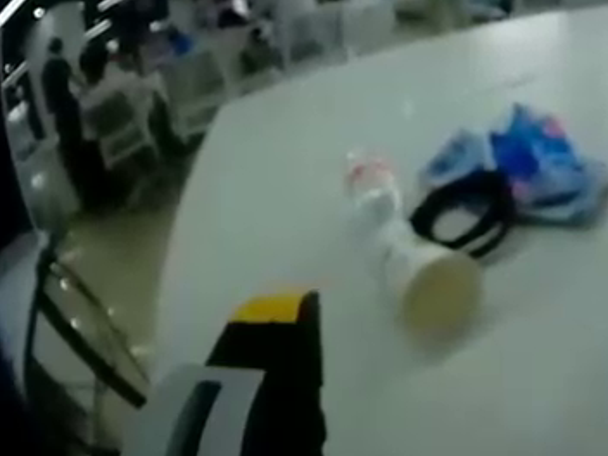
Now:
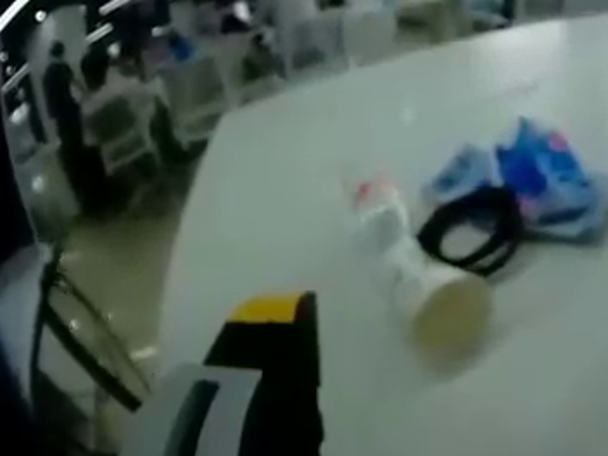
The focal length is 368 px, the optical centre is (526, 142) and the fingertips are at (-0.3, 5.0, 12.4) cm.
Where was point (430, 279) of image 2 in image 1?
[418, 258]
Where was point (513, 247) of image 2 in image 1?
[505, 230]
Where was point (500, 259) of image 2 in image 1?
[491, 241]
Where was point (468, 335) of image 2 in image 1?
[458, 316]
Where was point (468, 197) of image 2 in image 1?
[462, 181]
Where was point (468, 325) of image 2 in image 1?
[458, 306]
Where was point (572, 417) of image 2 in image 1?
[562, 401]
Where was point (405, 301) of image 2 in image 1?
[394, 280]
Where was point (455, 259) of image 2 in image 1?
[445, 241]
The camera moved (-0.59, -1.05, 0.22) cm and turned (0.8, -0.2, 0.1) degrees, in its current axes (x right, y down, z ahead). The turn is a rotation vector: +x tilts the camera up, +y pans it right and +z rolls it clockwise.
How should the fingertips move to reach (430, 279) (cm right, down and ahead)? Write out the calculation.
Match in image 1: (418, 258)
Lens distortion: too large to triangulate
Estimated depth ≈ 23.1 cm
Right of the camera ≈ -6.5 cm
Down from the camera ≈ 9.3 cm
Offset = (right, down, depth) − fingertips = (-6.5, 9.3, 23.1) − (-0.3, 5.0, 12.4) = (-6.2, 4.3, 10.7) cm
Between the fingers? no
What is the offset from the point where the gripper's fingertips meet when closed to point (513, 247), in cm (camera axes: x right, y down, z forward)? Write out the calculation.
Match in image 1: (505, 230)
Lens distortion: too large to triangulate
Estimated depth ≈ 32.5 cm
Right of the camera ≈ -1.1 cm
Down from the camera ≈ 9.6 cm
Offset = (right, down, depth) − fingertips = (-1.1, 9.6, 32.5) − (-0.3, 5.0, 12.4) = (-0.8, 4.6, 20.1) cm
Between the fingers? no
